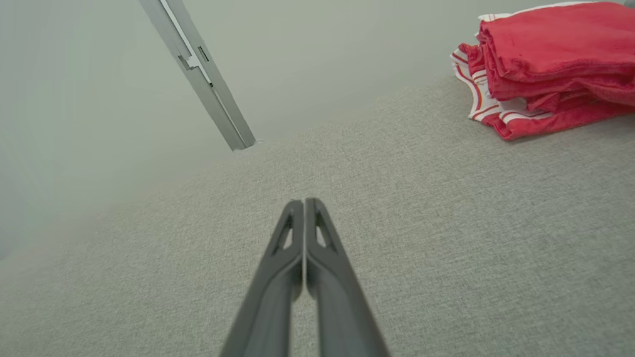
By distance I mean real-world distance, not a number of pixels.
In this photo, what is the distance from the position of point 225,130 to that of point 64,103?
1.308ft

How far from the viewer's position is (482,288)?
187 millimetres

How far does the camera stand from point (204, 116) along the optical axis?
0.770 metres

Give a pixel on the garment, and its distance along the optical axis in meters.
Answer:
(569,60), 0.240 meters

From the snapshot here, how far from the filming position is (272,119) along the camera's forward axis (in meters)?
0.795

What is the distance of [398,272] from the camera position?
212 millimetres

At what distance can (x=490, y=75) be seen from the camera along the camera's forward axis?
28.2 cm

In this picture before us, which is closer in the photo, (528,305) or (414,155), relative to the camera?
(528,305)

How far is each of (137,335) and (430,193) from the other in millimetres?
268

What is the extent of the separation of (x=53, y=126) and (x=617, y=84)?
1033 mm

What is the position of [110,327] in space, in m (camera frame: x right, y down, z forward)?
(-0.186, 0.134, 0.259)

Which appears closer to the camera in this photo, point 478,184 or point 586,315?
point 586,315

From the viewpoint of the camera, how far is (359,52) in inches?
28.42

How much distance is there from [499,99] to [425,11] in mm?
501

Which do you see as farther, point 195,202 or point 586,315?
point 195,202

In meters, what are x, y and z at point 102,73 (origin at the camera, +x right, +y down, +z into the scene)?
(-0.505, -0.248, 0.689)

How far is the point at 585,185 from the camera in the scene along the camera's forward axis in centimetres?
21.8

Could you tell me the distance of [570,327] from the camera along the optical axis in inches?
6.28
